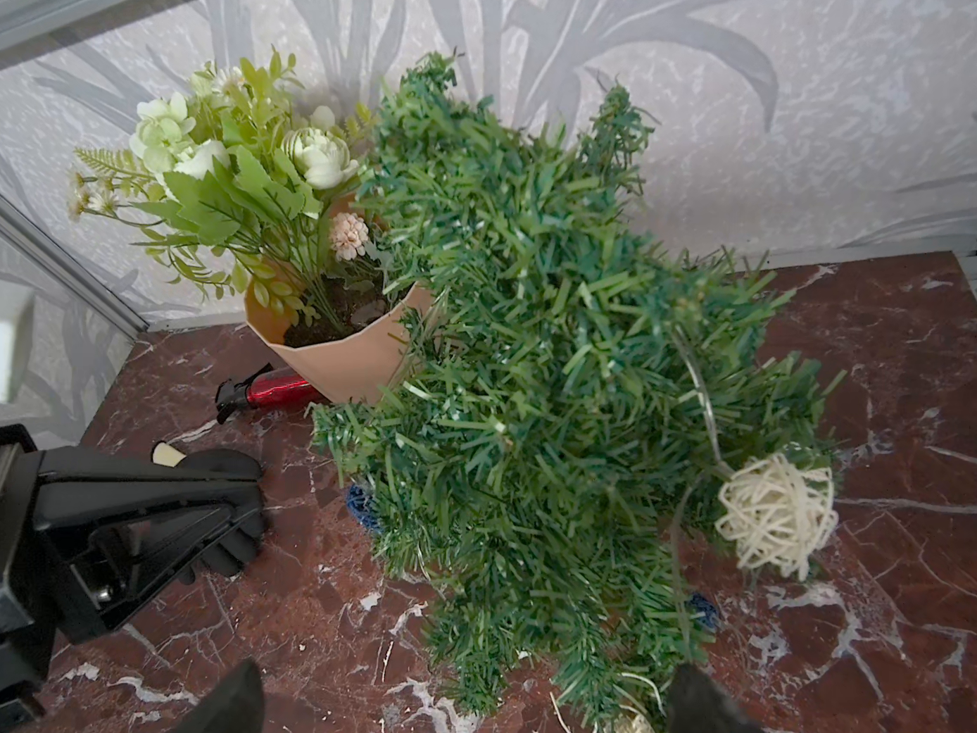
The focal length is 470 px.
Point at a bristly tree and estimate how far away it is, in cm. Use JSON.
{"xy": [530, 457], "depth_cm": 15.4}
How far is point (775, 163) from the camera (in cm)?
47.9
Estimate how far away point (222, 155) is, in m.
0.36
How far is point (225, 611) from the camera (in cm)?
50.9
